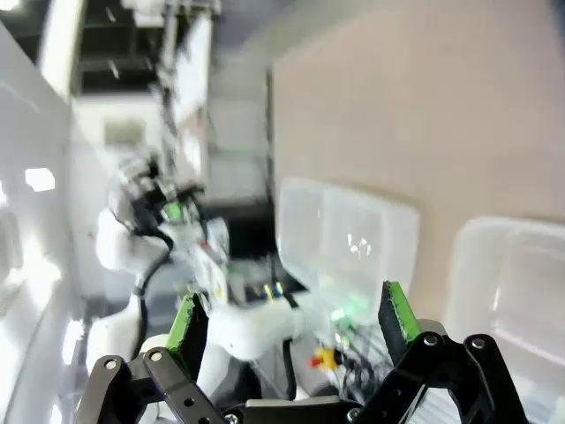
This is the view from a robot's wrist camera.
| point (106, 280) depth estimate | 424.8 centimeters |
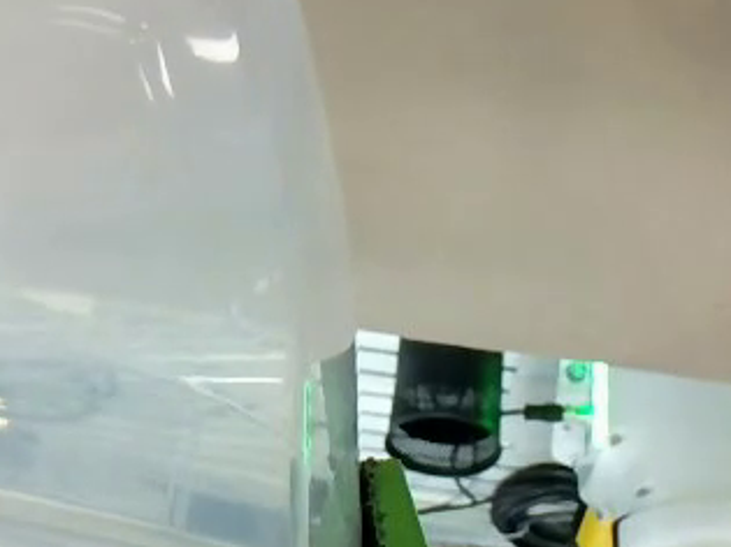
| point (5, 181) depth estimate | 24.5 centimeters |
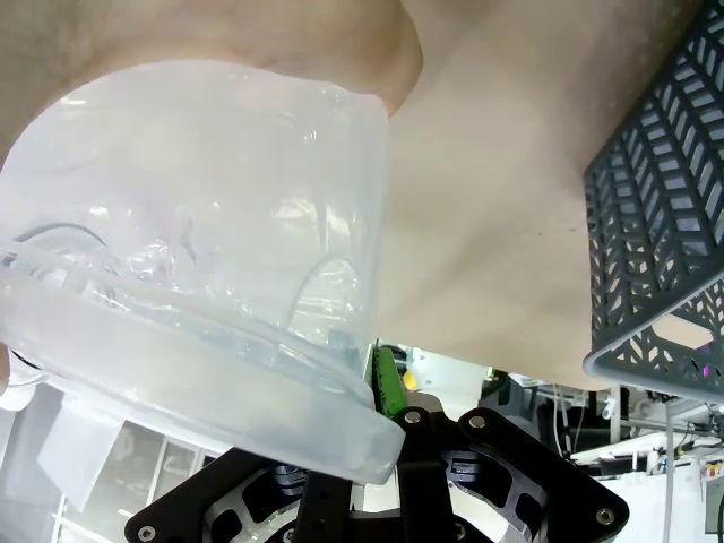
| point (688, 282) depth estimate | 12.2 centimeters |
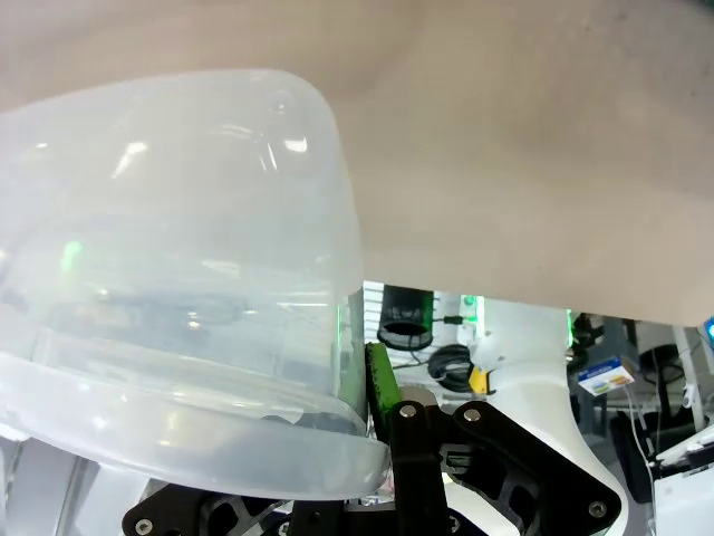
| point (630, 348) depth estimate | 136.0 centimeters |
